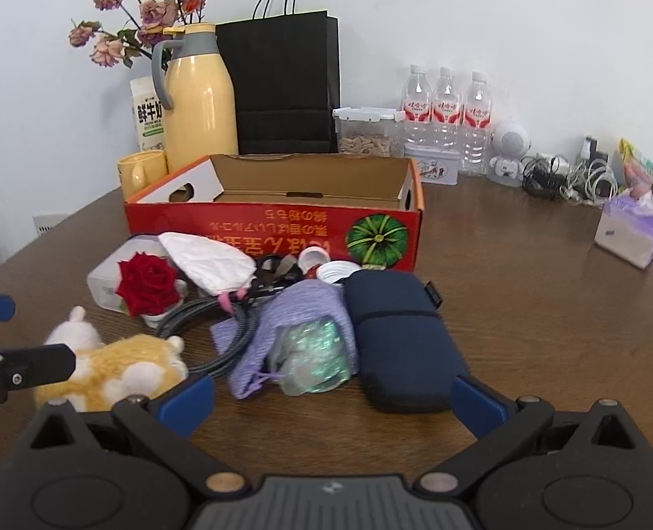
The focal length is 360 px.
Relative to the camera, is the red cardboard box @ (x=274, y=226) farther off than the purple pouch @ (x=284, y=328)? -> yes
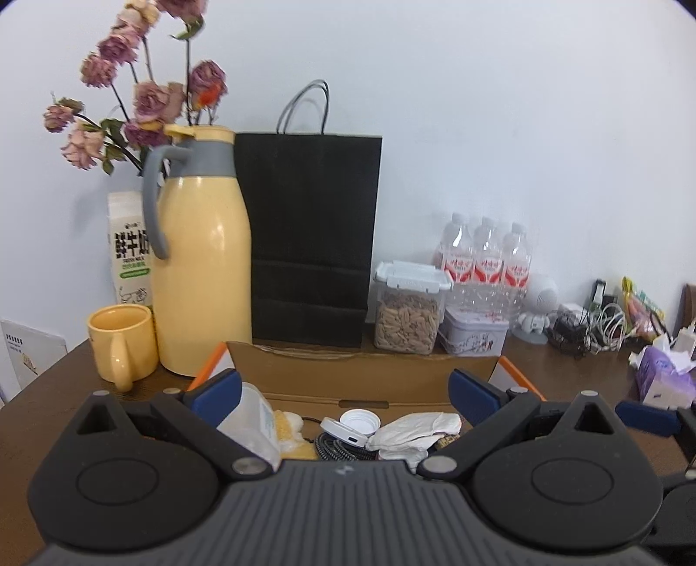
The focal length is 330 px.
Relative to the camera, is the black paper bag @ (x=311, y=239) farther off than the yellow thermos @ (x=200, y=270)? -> yes
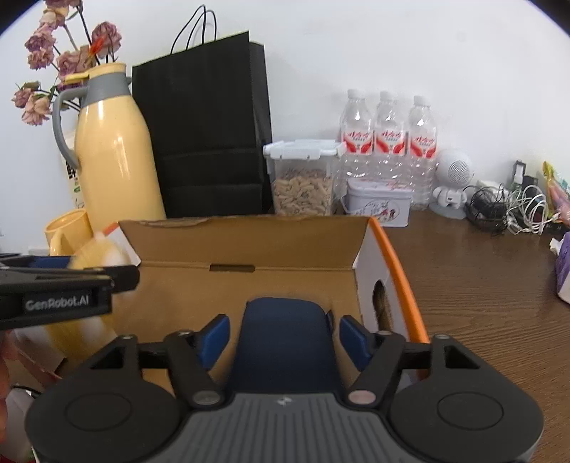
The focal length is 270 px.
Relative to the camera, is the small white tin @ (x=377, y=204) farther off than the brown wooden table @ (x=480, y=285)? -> yes
